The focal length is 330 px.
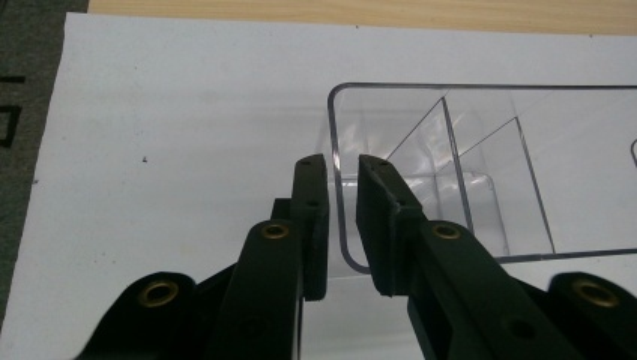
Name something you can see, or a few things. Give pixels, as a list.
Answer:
- clear plastic organizer (481, 173)

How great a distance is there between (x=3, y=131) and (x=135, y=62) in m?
0.89

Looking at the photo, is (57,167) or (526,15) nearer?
(57,167)

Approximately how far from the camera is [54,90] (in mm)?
206

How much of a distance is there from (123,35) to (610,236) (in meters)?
0.36

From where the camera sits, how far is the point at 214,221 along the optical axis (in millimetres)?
193

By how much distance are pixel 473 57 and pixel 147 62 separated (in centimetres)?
23.8

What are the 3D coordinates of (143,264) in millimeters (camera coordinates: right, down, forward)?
(-98, 47, 181)

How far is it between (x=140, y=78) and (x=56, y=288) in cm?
13.5

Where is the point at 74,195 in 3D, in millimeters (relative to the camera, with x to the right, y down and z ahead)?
(-142, 9, 188)

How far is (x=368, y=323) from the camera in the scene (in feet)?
0.61

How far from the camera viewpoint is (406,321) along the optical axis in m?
0.19

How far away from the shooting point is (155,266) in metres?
0.18

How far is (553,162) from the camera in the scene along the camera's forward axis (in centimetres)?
22.9

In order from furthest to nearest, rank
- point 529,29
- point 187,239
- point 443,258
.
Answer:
1. point 529,29
2. point 187,239
3. point 443,258

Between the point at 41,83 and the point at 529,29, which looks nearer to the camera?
the point at 529,29

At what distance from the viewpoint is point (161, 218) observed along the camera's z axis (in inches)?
7.49

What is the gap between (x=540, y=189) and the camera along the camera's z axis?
0.728 ft
